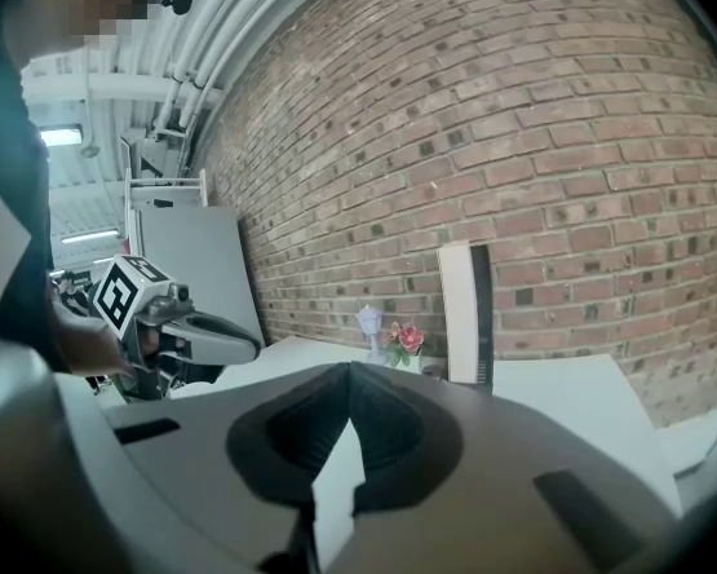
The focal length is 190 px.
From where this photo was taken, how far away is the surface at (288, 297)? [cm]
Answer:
~91.1 cm
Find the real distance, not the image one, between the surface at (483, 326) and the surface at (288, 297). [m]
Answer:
~0.803 m
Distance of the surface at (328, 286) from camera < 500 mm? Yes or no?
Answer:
No
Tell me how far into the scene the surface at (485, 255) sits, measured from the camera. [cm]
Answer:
~39.1 cm
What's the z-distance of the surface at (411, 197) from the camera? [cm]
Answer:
~48.2 cm
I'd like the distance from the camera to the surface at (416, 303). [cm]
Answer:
~55.7 cm
